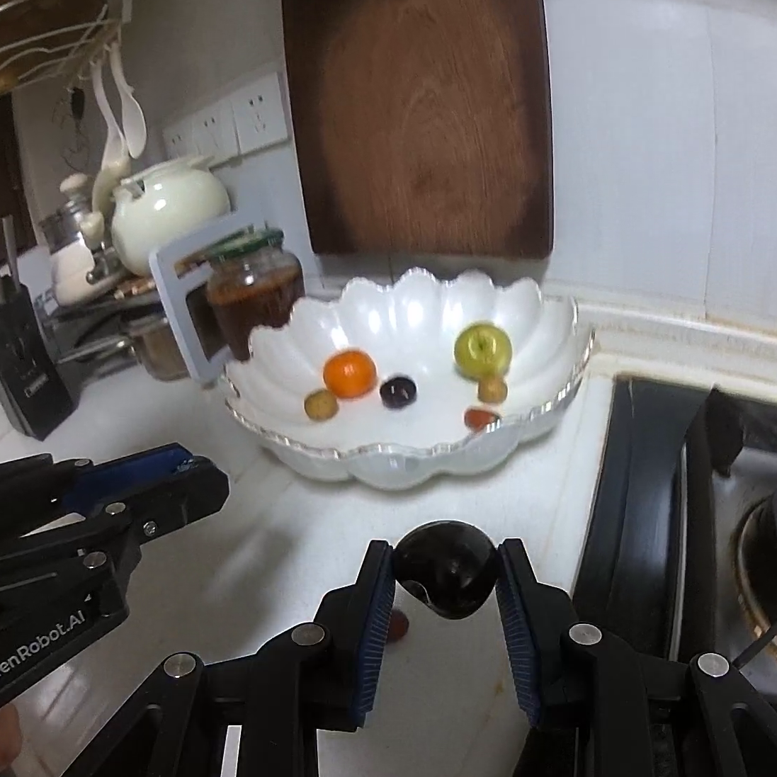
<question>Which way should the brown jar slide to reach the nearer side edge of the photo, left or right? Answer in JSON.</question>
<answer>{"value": "left"}</answer>
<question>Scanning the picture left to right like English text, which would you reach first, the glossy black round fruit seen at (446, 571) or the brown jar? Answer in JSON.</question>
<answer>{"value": "the brown jar"}</answer>
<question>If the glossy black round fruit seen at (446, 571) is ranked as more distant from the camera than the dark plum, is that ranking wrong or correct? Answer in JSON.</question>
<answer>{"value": "wrong"}</answer>
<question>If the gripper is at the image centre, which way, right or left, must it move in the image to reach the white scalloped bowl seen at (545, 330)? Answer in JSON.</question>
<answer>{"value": "right"}</answer>
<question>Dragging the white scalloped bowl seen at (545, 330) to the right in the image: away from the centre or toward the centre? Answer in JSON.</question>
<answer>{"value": "away from the centre"}</answer>
